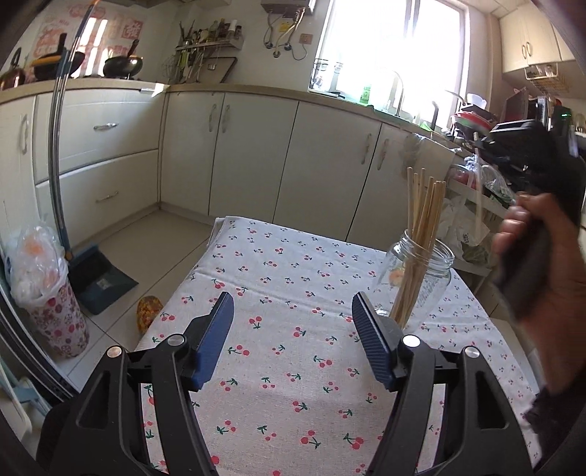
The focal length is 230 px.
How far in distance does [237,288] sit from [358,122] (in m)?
0.885

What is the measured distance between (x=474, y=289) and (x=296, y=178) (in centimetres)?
105.0

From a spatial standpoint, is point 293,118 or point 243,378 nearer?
point 243,378

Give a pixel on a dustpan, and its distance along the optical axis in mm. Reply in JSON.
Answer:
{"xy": [99, 278], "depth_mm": 584}

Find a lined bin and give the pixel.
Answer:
(47, 293)

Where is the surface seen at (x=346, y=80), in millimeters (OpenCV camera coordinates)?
(380, -1094, 1257)

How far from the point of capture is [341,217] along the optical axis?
1.051m

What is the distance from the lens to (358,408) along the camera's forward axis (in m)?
0.152

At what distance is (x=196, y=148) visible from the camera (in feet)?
3.419

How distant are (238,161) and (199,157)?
22.8 centimetres

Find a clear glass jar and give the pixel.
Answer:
[417,280]

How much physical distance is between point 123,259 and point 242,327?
0.931 m

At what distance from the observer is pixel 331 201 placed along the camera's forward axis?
1027 mm

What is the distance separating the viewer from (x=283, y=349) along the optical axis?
202 mm

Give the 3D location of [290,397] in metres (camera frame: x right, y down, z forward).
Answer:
(-0.001, 0.133, 0.155)

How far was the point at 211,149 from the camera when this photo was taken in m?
1.032

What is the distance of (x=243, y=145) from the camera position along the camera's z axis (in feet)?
3.267

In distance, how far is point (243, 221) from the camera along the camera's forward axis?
0.416 m

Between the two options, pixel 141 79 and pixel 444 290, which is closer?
pixel 444 290

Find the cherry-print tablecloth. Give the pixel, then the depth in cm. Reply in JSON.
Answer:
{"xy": [293, 366], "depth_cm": 18.6}

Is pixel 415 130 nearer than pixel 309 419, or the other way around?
pixel 309 419
